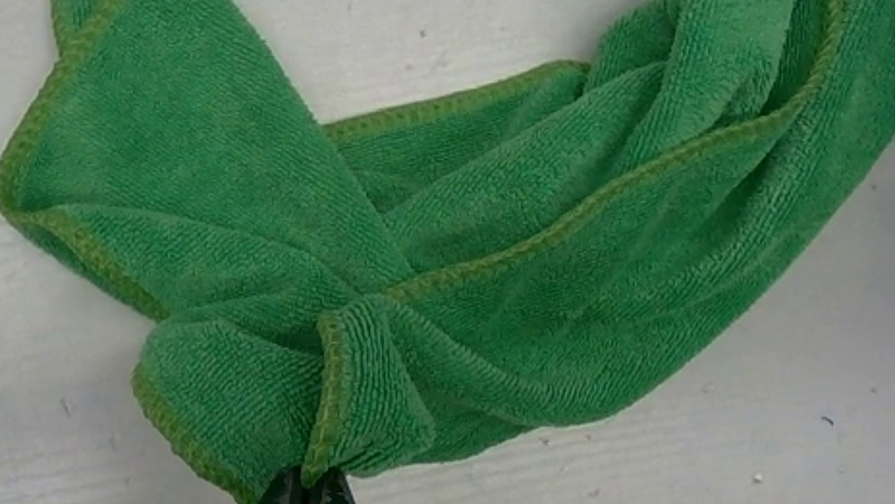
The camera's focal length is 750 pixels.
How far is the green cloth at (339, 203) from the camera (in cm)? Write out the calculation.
Physical size ≈ 23.8 cm
Edges: (9, 220), (861, 178)
Size in pixels = √((861 - 9)² + (220 - 178)²) = 853 px
Distance from the camera = focal length · physical size / size in pixels = 750 · 23.8 / 853 = 20.9 cm
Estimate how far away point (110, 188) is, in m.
0.20
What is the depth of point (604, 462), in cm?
23.1
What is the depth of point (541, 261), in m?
0.20
